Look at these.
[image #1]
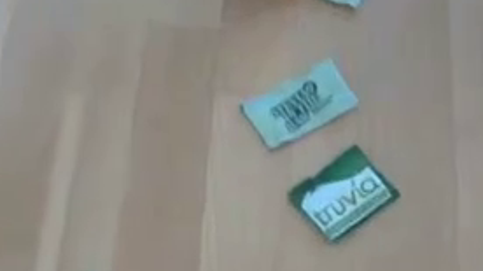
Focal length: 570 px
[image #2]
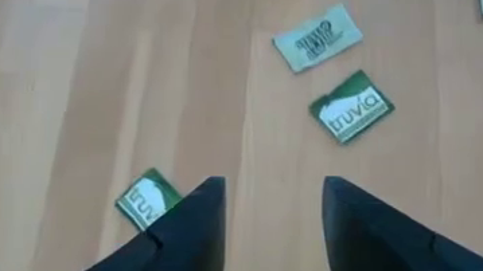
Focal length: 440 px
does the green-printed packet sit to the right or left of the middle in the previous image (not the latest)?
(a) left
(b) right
(b)
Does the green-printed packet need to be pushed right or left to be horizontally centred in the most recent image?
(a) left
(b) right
(a)
